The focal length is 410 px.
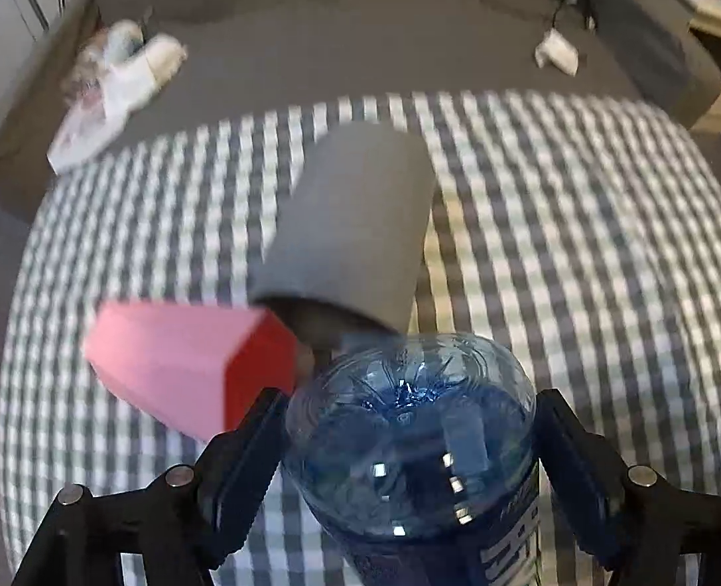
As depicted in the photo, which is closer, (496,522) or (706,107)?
(496,522)

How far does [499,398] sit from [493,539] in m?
0.035

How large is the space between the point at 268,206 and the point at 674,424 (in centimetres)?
27.4

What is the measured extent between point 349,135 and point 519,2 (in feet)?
2.753

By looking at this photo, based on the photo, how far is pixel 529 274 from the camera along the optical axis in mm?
214

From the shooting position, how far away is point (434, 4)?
2.251 ft

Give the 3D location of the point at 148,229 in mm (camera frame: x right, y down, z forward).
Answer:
(-146, -42, 250)

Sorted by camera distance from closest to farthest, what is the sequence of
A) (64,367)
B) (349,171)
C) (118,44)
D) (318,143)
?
1. (349,171)
2. (318,143)
3. (64,367)
4. (118,44)

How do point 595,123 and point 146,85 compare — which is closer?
point 595,123

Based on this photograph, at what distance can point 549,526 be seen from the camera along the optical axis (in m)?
0.158

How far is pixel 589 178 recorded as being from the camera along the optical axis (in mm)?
232

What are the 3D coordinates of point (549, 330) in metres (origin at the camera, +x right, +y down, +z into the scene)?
(0.099, 0.020, 0.199)

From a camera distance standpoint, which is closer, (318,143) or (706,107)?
(318,143)

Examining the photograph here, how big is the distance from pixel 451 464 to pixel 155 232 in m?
0.243

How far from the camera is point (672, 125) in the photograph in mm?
260

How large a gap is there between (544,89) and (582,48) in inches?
7.99

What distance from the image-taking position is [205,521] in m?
0.067

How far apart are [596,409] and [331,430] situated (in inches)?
6.19

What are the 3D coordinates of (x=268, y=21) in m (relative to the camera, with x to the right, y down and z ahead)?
(-0.210, -0.560, 0.702)

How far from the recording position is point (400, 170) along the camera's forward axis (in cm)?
17.7

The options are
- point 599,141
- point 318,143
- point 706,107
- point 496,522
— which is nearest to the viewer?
point 496,522

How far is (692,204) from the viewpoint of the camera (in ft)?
0.741

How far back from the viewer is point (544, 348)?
196mm
